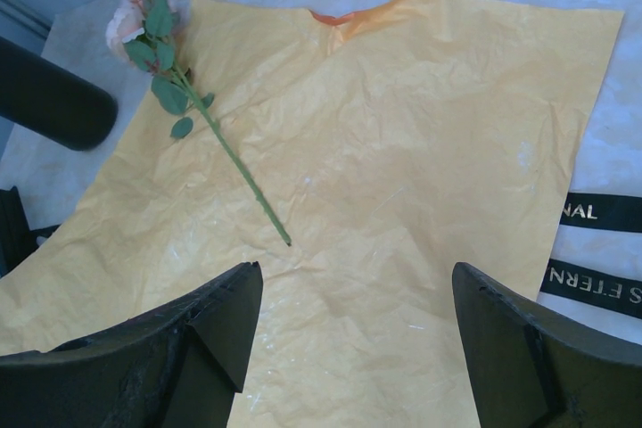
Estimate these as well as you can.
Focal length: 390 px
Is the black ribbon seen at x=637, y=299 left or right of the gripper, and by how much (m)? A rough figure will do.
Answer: Lining my fingers up with the black ribbon seen at x=637, y=299 takes a sideways move of 0.18 metres to the right.
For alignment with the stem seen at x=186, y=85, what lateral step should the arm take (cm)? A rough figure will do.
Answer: Taken left-right from the claw, the stem seen at x=186, y=85 is located 22 centimetres to the left.
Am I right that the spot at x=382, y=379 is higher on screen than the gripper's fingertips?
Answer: No.
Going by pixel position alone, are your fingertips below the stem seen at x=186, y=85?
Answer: Yes.
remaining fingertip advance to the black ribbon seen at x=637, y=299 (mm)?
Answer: The forward distance from the fingertips along the gripper's axis to the black ribbon seen at x=637, y=299 is 37 millimetres.
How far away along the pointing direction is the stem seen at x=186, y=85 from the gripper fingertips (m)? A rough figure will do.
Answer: Ignoring sideways offset, the stem seen at x=186, y=85 is ahead of the fingertips along the approach axis by 0.35 metres.
